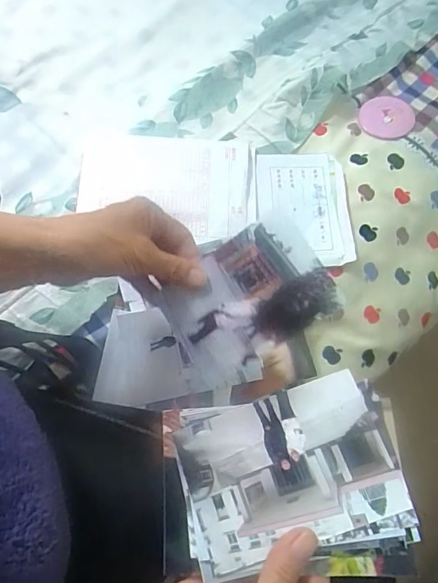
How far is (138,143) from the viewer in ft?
1.707

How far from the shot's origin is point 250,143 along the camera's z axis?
52.3 cm

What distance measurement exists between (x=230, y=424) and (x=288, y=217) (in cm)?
27.6

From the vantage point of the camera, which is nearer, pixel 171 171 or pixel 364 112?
pixel 171 171

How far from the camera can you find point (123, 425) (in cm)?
39.7

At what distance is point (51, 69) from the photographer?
0.574m

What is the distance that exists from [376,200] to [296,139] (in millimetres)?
123

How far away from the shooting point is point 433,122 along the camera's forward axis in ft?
1.855

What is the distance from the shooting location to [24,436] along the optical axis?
0.293 m

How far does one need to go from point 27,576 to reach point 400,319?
43.1 centimetres

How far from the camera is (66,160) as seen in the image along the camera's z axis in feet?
1.718

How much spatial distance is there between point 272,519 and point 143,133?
1.412 feet

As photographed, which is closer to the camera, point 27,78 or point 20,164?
point 20,164

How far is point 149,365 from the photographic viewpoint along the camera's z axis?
1.408 feet

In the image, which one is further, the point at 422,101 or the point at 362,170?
the point at 422,101

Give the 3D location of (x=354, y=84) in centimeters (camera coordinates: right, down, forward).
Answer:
(17.8, -27.3, 58.7)

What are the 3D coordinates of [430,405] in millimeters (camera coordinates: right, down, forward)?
(461, 248, 975)

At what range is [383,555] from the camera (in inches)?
10.37

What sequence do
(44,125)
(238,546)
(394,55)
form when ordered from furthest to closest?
(394,55)
(44,125)
(238,546)

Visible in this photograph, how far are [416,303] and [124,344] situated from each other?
13.29 inches

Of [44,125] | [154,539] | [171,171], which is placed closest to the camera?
[154,539]

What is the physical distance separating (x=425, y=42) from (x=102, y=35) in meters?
0.450

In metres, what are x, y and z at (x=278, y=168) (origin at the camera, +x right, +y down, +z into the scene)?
(0.069, -0.142, 0.517)
